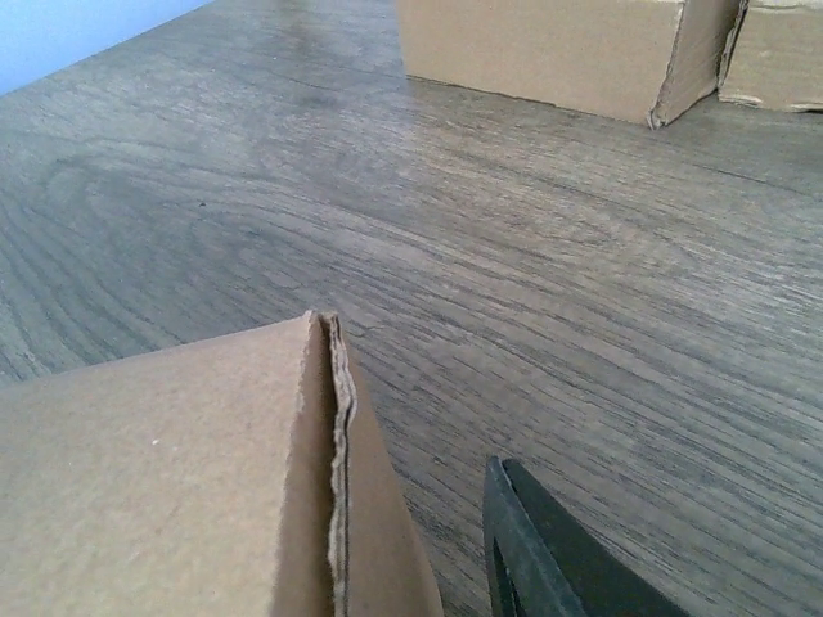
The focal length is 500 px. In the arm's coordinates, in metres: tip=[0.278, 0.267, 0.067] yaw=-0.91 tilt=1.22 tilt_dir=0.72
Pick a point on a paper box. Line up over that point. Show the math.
Paper box: pixel (773, 58)
Spot straight below the gripper: (448, 580)
Gap right in the picture ≈ 0.173 m
Gap up in the picture ≈ 0.219 m
Picture right, in the arm's axes = (cos(yaw), sin(yaw)) = (cos(-0.91), sin(-0.91)) = (0.614, -0.790)
Picture up, in the arm's axes = (-sin(yaw), cos(yaw)) = (0.790, 0.614)
Move = gap right × picture right + gap up × picture up = 0.173 × (0.614, -0.790) + 0.219 × (0.790, 0.614) = (0.279, -0.002) m
Target = tip + move = (0.278, 0.267) + (0.279, -0.002) = (0.557, 0.265) m
Length of the move = √(0.279² + (-0.002)²) = 0.279 m
Lined up before moving (within 0.02 m)? 0.279 ≥ 0.02, so no
